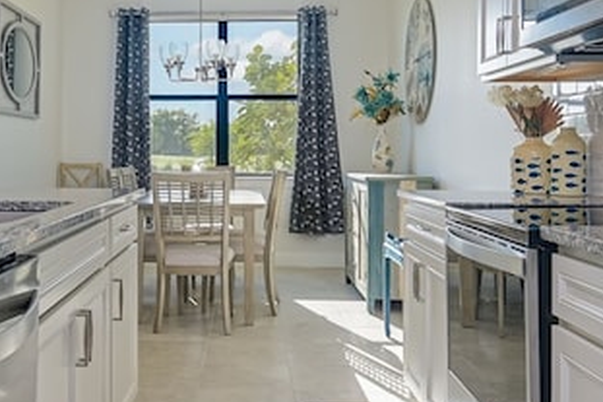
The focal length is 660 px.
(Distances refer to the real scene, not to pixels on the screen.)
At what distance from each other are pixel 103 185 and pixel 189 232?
1988 mm

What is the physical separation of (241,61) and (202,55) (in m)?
0.50

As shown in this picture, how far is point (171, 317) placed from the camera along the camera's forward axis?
14.2 ft

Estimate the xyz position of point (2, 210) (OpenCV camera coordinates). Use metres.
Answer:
(-0.93, 0.03, 1.96)

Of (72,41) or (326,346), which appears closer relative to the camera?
(326,346)

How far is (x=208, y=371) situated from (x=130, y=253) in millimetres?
996

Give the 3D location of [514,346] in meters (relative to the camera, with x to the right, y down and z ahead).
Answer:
(0.51, 0.35, 1.75)

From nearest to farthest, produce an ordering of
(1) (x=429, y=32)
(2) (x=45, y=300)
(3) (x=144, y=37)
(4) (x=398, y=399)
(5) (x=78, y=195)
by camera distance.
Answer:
(2) (x=45, y=300)
(5) (x=78, y=195)
(4) (x=398, y=399)
(1) (x=429, y=32)
(3) (x=144, y=37)

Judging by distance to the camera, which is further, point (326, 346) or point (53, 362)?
point (326, 346)

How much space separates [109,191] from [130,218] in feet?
0.47

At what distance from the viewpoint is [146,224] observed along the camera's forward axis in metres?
4.54

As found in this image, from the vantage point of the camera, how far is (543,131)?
269 centimetres

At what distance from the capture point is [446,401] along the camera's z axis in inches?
93.9

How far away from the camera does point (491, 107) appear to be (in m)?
3.62

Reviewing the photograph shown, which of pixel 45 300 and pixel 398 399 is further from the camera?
pixel 398 399

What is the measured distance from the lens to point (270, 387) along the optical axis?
314 centimetres

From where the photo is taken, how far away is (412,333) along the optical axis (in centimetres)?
291

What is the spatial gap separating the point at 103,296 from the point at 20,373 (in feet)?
2.71

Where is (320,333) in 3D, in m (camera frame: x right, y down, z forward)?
(0.10, 0.77, 4.05)

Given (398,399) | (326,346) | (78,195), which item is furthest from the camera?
(326,346)

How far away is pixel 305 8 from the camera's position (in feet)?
19.5

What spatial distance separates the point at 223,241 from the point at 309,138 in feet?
7.17

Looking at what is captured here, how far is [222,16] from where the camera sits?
606cm
